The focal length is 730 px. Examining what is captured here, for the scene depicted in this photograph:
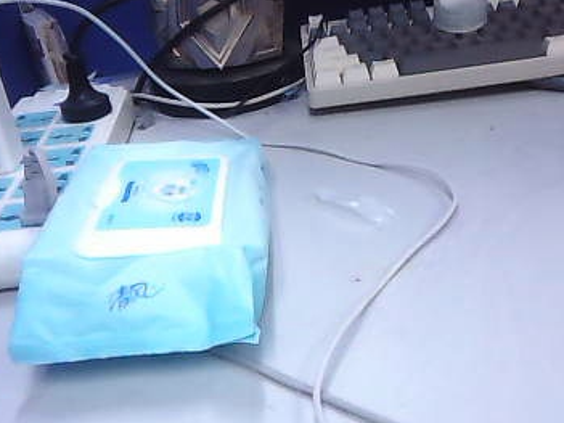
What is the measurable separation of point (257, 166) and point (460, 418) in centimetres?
21.0

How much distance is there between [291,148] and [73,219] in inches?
8.83

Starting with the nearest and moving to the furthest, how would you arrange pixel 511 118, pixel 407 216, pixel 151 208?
pixel 151 208 < pixel 407 216 < pixel 511 118

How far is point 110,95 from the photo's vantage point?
2.068 ft

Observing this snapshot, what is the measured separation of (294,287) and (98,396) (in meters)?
0.120

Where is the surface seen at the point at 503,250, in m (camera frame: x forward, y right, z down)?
(0.413, 0.126, 0.022)

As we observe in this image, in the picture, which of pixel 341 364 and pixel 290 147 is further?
pixel 290 147

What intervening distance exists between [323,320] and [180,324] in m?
0.082

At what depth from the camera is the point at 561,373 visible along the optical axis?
323 mm

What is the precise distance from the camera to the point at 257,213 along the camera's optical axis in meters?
0.397

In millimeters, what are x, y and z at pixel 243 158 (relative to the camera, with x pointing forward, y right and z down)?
(456, -24, -33)

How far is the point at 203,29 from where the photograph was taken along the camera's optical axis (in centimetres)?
64.0

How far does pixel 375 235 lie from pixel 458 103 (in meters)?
0.214

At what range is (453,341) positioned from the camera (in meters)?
0.350

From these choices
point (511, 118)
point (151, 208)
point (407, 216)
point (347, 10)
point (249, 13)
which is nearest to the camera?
point (151, 208)

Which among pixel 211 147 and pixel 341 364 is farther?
pixel 211 147

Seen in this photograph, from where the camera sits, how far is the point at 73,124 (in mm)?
575

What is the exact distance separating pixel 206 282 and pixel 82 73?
12.02 inches

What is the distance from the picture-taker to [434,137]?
55.6cm

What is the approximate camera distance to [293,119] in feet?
2.033

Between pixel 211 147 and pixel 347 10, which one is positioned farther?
pixel 347 10

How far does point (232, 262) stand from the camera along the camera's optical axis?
0.343 meters

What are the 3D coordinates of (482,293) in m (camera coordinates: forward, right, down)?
(0.381, 0.106, 0.043)
